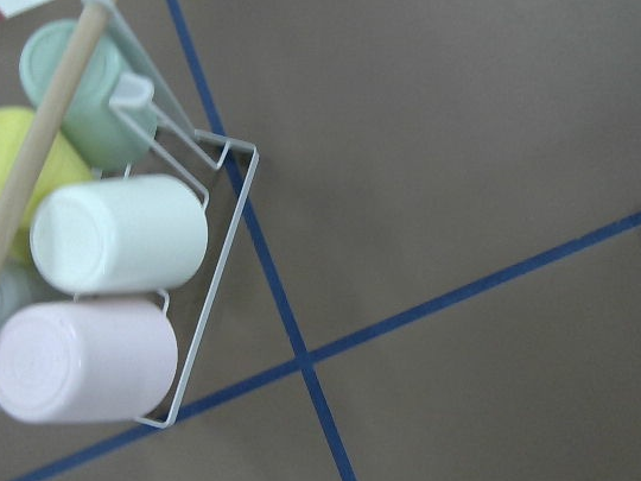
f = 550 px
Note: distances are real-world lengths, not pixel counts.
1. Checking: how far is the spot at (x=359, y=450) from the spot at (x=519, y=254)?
19.7 cm
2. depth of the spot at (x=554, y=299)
42.6 cm
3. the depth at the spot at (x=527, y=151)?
46.0 cm
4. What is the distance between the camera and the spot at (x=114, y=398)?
30.5 cm
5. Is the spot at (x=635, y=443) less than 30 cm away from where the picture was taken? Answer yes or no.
no
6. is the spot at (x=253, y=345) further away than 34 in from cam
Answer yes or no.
no
